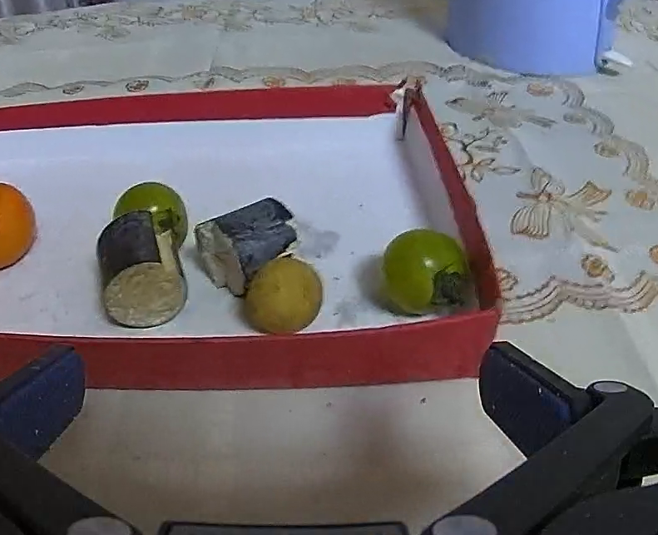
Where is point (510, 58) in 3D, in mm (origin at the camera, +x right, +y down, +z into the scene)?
(151, -168, 475)

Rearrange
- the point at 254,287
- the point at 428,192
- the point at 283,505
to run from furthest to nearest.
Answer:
the point at 428,192 → the point at 254,287 → the point at 283,505

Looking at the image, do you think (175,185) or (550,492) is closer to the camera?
(550,492)

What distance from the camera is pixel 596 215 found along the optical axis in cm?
31.4

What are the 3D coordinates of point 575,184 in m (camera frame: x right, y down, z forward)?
(0.143, -0.045, 0.337)

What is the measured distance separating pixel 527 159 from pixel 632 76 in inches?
8.43

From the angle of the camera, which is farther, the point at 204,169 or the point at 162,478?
the point at 204,169

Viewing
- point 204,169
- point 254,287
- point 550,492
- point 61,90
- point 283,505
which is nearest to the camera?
point 550,492

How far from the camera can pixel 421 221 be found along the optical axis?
30.4 centimetres

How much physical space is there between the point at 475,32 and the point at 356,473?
0.41 metres

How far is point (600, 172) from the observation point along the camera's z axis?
0.35m

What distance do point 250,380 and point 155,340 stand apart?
3.8 cm

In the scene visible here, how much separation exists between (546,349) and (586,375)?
0.02 m

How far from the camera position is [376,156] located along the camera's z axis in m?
0.35

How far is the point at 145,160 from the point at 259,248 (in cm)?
13.8

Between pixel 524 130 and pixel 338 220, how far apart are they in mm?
162

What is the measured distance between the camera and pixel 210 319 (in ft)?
0.82

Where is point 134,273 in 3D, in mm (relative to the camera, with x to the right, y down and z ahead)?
(-73, 3, 226)

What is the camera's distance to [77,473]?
0.622 feet

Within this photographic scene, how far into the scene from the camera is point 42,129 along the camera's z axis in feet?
1.12

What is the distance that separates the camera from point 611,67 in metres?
0.50

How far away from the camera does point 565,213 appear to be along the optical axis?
1.030ft
